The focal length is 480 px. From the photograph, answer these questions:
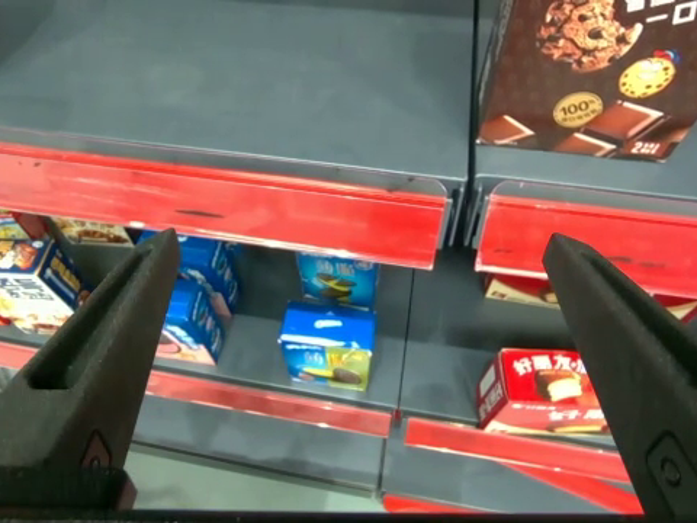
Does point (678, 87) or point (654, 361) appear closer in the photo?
point (654, 361)

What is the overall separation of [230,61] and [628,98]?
8.68 inches

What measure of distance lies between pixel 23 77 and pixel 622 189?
34.9cm

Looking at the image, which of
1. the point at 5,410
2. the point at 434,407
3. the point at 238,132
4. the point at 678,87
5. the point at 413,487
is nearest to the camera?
the point at 5,410

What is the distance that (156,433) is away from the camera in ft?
3.023

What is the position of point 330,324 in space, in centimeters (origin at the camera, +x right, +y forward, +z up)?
(-2.1, 52.0, -6.9)

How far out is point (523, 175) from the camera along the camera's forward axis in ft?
0.840

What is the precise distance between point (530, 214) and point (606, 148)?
0.168 ft

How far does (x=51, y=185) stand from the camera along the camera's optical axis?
0.262 m

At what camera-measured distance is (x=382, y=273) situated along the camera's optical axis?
705 millimetres

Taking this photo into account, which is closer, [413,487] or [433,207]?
[433,207]

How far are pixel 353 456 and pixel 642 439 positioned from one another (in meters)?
0.857

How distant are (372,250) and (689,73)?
0.166m

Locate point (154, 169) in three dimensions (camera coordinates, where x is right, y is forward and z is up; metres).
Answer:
(-0.105, 0.252, 0.050)

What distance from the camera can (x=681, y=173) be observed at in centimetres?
25.0

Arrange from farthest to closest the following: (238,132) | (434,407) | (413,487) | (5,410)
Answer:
(413,487) > (434,407) > (238,132) > (5,410)

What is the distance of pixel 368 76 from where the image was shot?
0.953 feet

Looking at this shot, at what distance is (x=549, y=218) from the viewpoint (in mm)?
254

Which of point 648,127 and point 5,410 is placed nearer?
point 5,410

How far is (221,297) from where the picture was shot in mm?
598

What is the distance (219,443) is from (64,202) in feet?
2.419

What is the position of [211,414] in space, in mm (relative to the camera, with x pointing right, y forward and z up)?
(-274, 932, -304)

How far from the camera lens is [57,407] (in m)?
0.069
